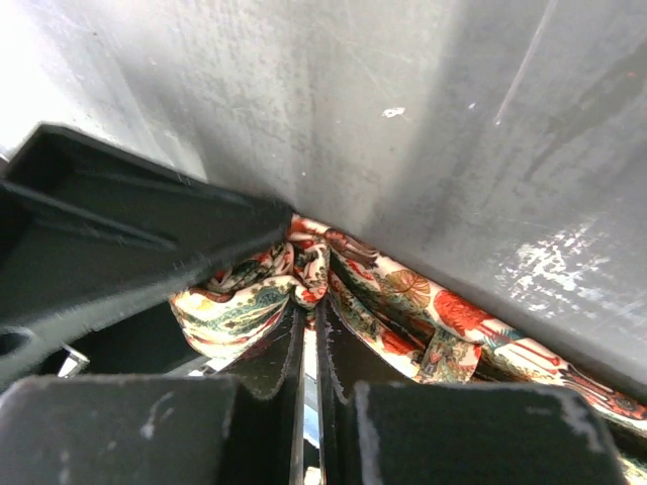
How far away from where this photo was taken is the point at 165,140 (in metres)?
0.149

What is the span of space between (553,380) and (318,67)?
0.305 ft

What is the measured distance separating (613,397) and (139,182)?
0.470 ft

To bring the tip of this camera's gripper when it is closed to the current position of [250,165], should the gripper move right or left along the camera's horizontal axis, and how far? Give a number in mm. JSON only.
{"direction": "left", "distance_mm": 19}

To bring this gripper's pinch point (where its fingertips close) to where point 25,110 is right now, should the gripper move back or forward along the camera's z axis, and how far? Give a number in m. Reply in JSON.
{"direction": "forward", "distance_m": 0.090}

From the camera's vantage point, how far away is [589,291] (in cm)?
7.9

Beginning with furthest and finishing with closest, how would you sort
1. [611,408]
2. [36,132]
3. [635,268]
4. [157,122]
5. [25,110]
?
[25,110], [157,122], [36,132], [611,408], [635,268]

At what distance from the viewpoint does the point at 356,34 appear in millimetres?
68

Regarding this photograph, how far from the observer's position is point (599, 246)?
0.230 feet

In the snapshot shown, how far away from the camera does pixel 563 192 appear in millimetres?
66

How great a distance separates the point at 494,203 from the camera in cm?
7.7

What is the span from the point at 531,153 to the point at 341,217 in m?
0.059

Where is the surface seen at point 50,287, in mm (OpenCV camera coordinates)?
(-72, 11, 103)

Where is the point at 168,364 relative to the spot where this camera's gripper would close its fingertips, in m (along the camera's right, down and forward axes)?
(-0.059, 0.028, 0.011)

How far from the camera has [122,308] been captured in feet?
0.353

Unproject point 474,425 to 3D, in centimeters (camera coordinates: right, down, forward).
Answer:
(1.2, 1.5, 3.2)

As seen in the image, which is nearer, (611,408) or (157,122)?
(611,408)

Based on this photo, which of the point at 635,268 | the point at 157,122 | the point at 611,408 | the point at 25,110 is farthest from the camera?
the point at 25,110

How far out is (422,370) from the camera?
0.118m

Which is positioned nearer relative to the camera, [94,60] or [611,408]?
[611,408]

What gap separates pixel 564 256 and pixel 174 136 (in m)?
0.127

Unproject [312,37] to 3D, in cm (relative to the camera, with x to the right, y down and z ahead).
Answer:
(-0.2, -3.9, 7.4)

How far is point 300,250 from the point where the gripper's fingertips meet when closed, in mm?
30

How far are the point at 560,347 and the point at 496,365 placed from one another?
18mm

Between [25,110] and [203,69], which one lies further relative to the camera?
[25,110]

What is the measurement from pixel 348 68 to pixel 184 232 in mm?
67

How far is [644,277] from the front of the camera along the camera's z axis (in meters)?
0.069
